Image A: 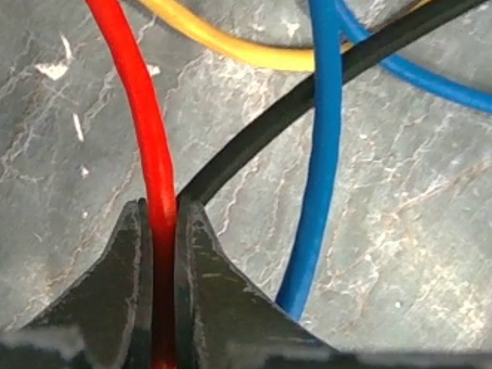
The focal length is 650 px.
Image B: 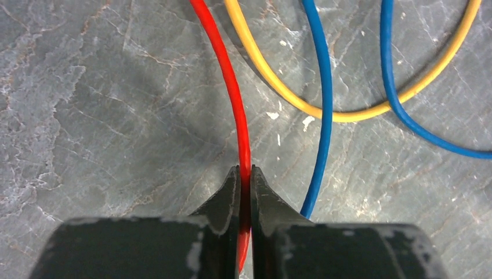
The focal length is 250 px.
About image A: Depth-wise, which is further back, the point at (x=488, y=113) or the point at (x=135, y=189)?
the point at (x=488, y=113)
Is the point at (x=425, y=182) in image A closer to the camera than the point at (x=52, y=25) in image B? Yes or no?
no
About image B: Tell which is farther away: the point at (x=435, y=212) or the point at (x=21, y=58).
the point at (x=435, y=212)
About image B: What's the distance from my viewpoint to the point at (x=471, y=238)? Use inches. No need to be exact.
~10 inches
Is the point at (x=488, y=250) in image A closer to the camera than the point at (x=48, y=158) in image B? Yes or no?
no
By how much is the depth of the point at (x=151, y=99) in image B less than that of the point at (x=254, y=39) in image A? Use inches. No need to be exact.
2 inches
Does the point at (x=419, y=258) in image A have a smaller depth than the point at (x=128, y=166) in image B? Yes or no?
no
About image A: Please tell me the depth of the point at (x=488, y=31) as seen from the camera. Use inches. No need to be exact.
~9 inches
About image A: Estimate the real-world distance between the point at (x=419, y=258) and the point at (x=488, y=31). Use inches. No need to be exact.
~3 inches
